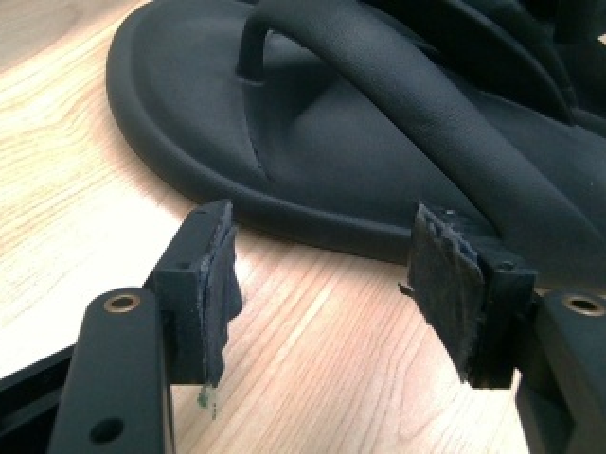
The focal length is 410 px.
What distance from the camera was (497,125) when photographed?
203mm

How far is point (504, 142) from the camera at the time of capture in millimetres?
153

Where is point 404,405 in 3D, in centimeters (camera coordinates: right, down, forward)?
(3.7, 6.6, 15.3)

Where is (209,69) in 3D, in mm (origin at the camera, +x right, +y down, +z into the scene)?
(-39, -66, 170)

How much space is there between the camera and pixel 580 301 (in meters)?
0.073

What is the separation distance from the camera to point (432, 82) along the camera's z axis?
0.480 ft

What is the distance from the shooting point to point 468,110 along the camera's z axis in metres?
0.150

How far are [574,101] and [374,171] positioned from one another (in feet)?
0.457

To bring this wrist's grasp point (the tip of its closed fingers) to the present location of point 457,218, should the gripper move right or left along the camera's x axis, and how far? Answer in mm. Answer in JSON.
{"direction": "right", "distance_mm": 32}

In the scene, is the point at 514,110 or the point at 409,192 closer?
the point at 409,192

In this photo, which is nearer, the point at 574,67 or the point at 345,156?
the point at 345,156

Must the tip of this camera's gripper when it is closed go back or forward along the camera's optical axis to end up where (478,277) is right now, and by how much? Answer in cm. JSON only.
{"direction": "back", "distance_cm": 3.2}

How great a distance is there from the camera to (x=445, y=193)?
17.1cm

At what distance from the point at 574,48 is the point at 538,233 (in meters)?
0.158

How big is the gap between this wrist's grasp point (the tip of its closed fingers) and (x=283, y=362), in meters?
0.059

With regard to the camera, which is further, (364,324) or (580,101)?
(580,101)

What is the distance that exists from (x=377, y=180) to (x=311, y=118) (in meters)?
0.039

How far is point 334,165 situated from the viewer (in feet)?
0.546

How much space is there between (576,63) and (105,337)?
0.953 feet

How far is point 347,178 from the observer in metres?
0.165

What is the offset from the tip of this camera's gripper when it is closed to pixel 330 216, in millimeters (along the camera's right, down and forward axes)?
(6, -6, 45)

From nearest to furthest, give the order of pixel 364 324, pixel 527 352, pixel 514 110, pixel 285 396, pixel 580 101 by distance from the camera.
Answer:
pixel 527 352, pixel 285 396, pixel 364 324, pixel 514 110, pixel 580 101

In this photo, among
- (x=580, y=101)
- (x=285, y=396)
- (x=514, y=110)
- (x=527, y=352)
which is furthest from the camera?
(x=580, y=101)

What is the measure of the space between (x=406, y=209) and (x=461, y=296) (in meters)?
0.083

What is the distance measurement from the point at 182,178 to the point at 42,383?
0.096 m

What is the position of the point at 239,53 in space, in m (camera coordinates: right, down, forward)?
(-0.027, -0.073, 0.171)

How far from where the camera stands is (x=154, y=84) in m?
0.158
